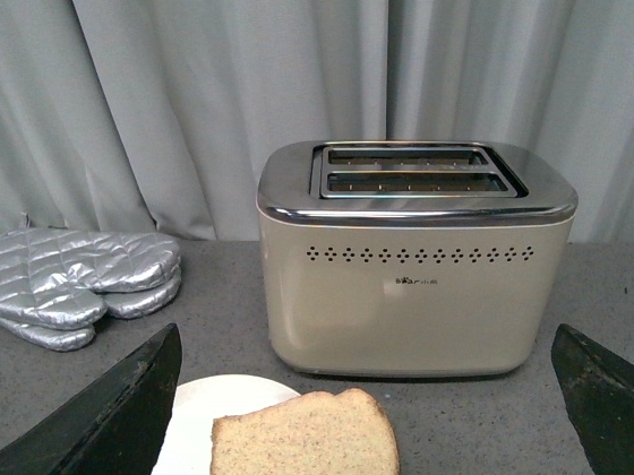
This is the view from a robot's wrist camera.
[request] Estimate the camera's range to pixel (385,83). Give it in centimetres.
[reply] 52.0
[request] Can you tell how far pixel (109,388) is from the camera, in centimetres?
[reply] 7.7
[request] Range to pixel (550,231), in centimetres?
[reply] 32.7
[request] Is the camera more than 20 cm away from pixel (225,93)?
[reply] Yes
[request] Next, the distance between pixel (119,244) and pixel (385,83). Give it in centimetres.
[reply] 37.3
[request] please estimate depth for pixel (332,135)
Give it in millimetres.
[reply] 560
